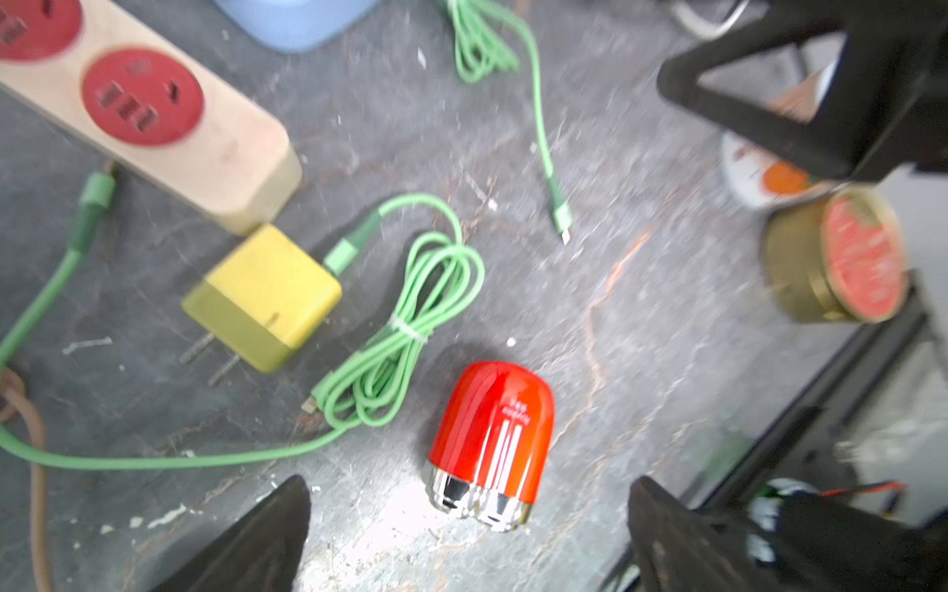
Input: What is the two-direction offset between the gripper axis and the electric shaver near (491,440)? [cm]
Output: right by 0.9, down by 3.5
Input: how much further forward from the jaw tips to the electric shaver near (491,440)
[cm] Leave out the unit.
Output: 4.6
